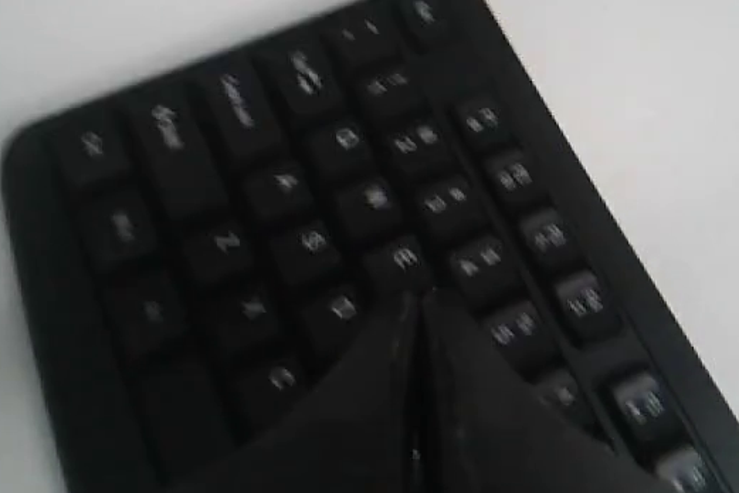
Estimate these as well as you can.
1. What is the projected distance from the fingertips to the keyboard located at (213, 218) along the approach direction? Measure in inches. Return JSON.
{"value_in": 2.4}
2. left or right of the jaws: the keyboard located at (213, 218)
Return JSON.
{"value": "left"}
